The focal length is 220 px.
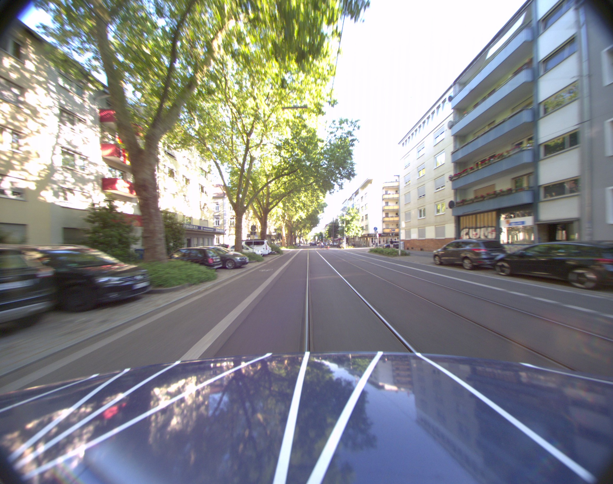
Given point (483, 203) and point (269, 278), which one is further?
point (483, 203)

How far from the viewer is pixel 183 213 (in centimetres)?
2932

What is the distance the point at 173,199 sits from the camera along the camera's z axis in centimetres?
2770

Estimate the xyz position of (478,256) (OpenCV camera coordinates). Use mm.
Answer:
(8919, 644, 11269)

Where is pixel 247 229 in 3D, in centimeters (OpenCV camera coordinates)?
(-1663, -419, 5971)

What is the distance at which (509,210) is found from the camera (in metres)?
16.1

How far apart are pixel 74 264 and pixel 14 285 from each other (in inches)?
140

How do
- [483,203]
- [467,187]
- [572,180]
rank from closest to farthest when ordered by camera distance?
[572,180] < [483,203] < [467,187]

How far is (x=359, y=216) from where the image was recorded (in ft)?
210

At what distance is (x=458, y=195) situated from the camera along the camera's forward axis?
21.6m

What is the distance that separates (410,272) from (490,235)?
11.6m

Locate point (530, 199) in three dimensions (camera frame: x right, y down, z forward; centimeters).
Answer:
(1484, -297, 1434)

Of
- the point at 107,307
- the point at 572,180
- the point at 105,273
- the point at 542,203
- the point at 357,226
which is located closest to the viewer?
the point at 107,307

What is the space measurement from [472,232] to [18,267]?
85.6ft

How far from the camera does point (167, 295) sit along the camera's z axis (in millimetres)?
7071

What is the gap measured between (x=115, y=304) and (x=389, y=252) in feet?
78.1

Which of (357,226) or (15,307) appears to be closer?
(15,307)

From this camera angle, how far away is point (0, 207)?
11.9 metres

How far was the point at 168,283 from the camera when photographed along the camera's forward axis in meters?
7.63

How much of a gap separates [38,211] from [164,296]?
14394mm

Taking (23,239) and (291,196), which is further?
(291,196)

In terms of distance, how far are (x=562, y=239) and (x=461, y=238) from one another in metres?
8.22

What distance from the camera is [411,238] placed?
31.5 meters
